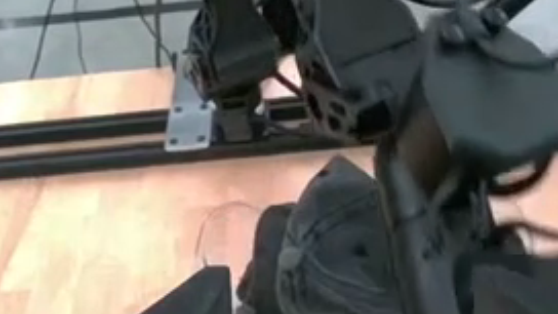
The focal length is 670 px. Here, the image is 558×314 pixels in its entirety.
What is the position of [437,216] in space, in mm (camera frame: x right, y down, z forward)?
(82, 31, 342)

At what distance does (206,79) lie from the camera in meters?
0.672

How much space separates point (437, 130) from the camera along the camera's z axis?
0.962 feet

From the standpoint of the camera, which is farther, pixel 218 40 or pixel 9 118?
pixel 9 118

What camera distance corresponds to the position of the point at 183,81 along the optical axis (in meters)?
0.819

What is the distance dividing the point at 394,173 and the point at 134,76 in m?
0.578

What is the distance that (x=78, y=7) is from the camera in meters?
2.689

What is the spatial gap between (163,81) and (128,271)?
0.952ft

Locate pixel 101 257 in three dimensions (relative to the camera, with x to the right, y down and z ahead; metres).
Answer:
(-0.177, 0.101, 0.664)

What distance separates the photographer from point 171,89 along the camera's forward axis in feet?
2.735

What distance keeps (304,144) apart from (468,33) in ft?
1.421

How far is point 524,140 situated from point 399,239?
0.293 feet

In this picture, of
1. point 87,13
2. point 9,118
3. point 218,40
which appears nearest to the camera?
point 218,40

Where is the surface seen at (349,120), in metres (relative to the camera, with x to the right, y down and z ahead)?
(0.039, -0.020, 0.364)

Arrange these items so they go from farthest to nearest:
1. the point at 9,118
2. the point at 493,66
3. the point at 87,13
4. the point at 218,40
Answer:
the point at 87,13 > the point at 9,118 > the point at 218,40 > the point at 493,66

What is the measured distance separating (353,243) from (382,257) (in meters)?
0.026

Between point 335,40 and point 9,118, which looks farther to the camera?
point 9,118

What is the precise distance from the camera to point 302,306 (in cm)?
43.3

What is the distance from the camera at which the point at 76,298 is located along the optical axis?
2.072 feet

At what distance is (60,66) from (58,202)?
1808 millimetres

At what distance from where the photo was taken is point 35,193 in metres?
0.738

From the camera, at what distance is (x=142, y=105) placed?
0.814 metres

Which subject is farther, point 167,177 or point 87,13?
point 87,13
